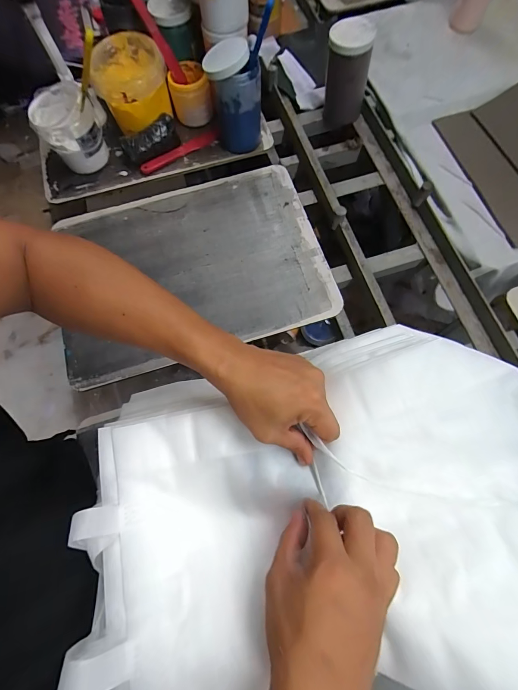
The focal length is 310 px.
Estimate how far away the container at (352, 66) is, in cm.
72.4
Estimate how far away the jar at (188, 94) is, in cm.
74.6
